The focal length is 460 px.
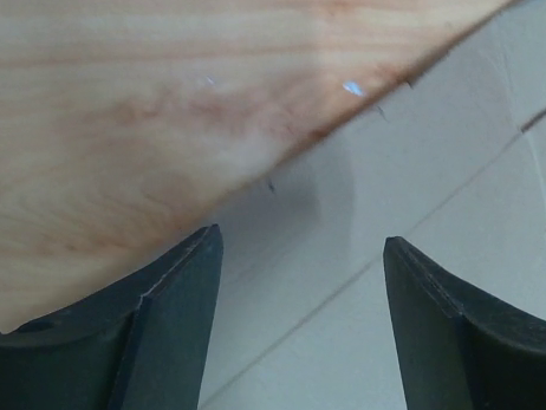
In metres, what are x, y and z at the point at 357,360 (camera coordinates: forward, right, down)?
(0.203, 0.037, 0.068)

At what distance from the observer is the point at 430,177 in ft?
0.66

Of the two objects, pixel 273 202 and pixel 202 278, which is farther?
pixel 273 202

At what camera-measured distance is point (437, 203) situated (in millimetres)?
205

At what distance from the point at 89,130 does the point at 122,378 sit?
3.31 inches

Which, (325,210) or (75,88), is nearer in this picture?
(75,88)

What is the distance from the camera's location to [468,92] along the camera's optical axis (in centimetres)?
19.9

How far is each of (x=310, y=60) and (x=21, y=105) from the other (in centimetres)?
9.2

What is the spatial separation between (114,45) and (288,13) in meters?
0.06

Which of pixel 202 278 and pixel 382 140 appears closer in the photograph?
pixel 202 278

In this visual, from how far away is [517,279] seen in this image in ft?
0.80

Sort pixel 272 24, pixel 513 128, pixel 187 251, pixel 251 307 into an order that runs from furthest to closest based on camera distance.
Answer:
1. pixel 513 128
2. pixel 251 307
3. pixel 272 24
4. pixel 187 251

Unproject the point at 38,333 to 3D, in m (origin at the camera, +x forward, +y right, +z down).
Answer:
(0.067, -0.033, 0.018)

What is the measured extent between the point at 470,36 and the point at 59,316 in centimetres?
19.1

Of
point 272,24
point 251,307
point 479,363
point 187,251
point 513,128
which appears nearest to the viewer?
point 479,363

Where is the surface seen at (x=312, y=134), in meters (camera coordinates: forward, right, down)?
(0.169, 0.015, -0.026)

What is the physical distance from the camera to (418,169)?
196mm

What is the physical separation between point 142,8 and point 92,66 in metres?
0.02

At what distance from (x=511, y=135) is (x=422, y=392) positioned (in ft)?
0.55

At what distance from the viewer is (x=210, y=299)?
0.14m

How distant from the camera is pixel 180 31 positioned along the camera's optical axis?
0.460 feet

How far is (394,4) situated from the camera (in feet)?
0.56

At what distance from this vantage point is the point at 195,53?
0.472 feet
